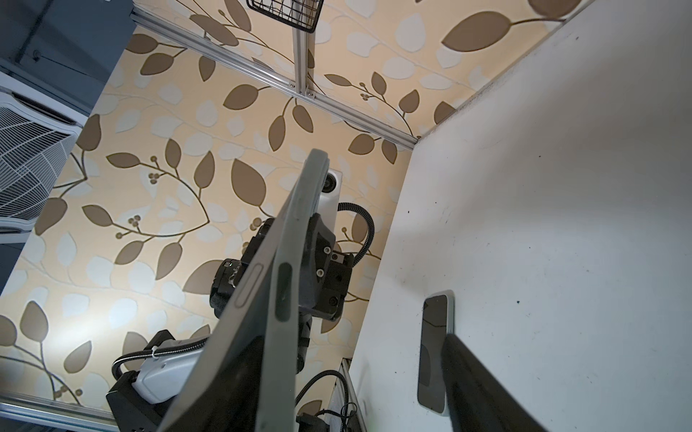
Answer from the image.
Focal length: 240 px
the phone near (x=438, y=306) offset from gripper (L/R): 140 mm right.
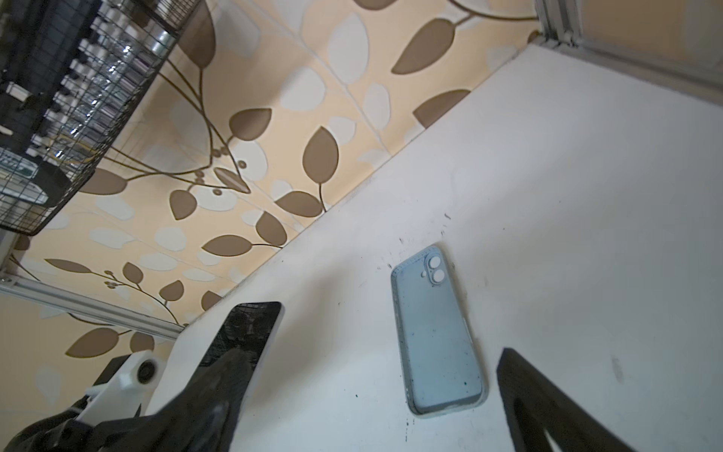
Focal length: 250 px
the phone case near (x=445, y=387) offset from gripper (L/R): 68 mm right.
